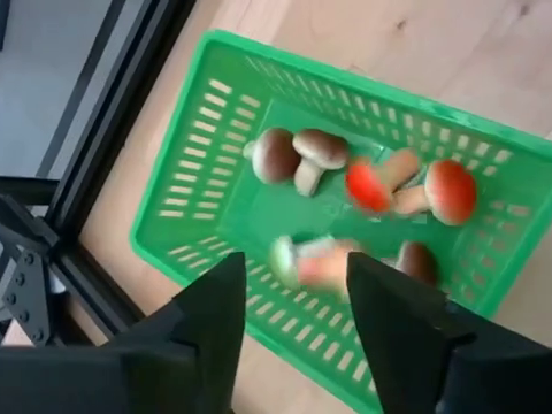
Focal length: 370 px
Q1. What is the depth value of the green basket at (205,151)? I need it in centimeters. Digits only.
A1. 19.6

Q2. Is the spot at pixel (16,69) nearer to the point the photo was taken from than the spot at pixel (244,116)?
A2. no

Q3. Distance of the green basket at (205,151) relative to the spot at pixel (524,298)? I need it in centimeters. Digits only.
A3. 16.6

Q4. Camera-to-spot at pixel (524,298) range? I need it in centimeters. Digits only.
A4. 16.6

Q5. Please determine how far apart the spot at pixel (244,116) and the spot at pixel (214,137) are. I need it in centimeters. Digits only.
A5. 2.1

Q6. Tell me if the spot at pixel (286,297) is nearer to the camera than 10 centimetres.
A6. no

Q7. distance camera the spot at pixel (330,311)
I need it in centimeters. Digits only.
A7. 18.9

